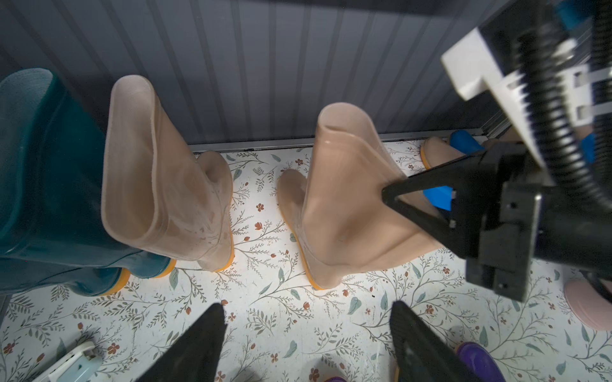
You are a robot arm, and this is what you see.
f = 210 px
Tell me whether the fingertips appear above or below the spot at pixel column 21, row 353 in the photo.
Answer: The fingertips appear above the spot at pixel column 21, row 353 in the photo.
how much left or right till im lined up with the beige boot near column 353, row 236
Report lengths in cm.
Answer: Roughly 6.0 cm to the right.
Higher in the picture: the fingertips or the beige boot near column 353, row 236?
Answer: The beige boot near column 353, row 236 is higher in the picture.
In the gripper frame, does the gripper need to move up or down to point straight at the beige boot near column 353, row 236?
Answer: Move the gripper down.
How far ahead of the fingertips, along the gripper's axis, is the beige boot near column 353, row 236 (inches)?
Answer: Approx. 5.9 in.
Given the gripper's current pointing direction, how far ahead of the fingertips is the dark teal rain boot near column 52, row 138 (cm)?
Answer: 12.5 cm.
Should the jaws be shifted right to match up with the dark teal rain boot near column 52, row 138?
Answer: No
